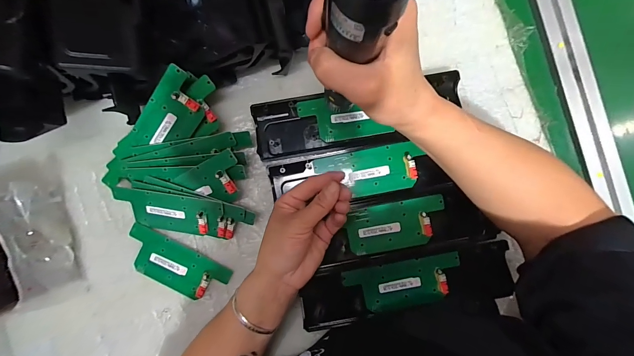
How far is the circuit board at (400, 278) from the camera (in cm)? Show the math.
Opposite edges: (342, 284), (459, 263)
True size ≈ 14.0 cm
Apparent size = √((459 − 342)² + (284 − 263)²) = 119 px
Focal length ≈ 310 px
Distance from the camera = focal length × true size / apparent size = 310 × 14.0 / 119 = 36.5 cm
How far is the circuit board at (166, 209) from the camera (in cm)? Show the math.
Opposite edges: (113, 196), (222, 212)
True size ≈ 13.2 cm
Apparent size = √((222 − 113)² + (212 − 196)²) = 110 px
Distance from the camera = focal length × true size / apparent size = 310 × 13.2 / 110 = 37.2 cm
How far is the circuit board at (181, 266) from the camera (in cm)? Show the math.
Opposite edges: (129, 232), (228, 282)
True size ≈ 13.7 cm
Apparent size = √((228 − 129)² + (282 − 232)²) = 111 px
Distance from the camera = focal length × true size / apparent size = 310 × 13.7 / 111 = 38.3 cm
